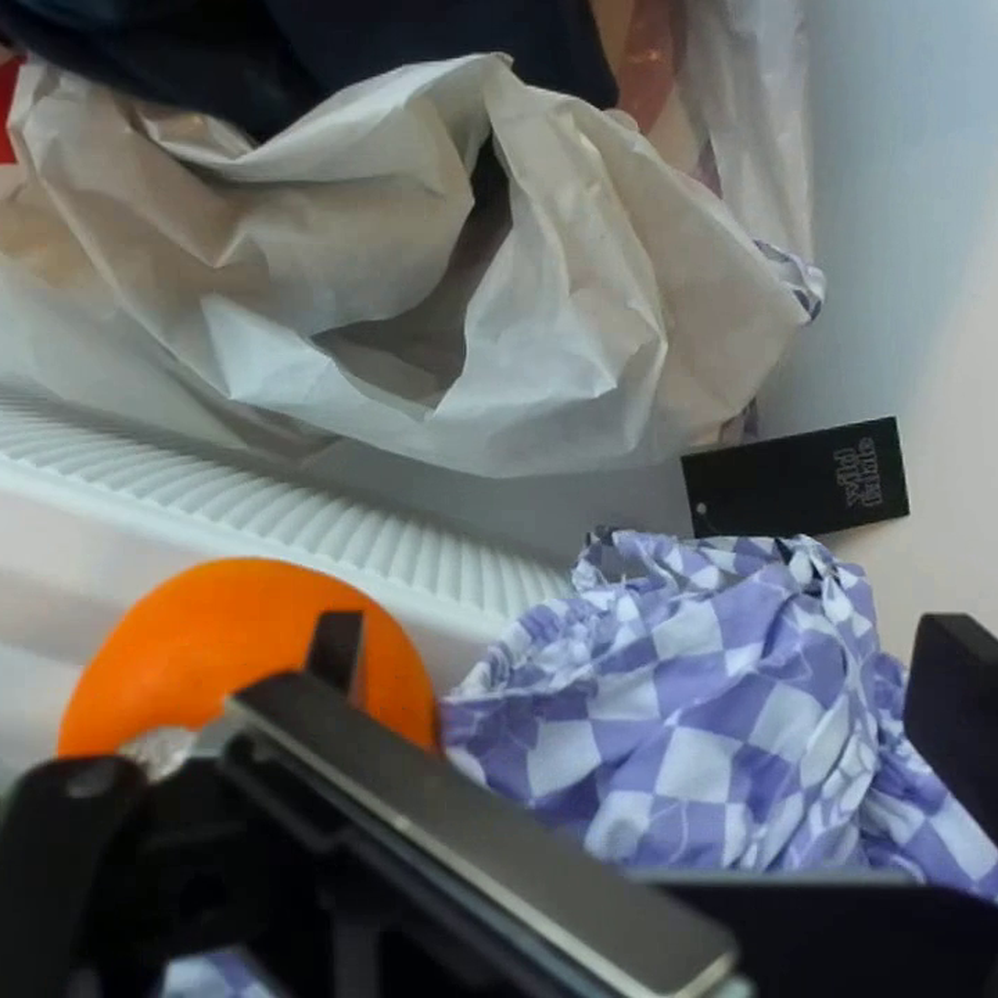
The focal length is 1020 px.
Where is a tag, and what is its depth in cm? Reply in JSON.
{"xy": [812, 483], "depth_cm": 39.6}
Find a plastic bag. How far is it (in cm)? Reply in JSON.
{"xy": [289, 293], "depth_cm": 33.9}
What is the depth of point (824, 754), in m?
0.211
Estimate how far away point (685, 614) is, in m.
0.226
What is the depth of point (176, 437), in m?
0.355
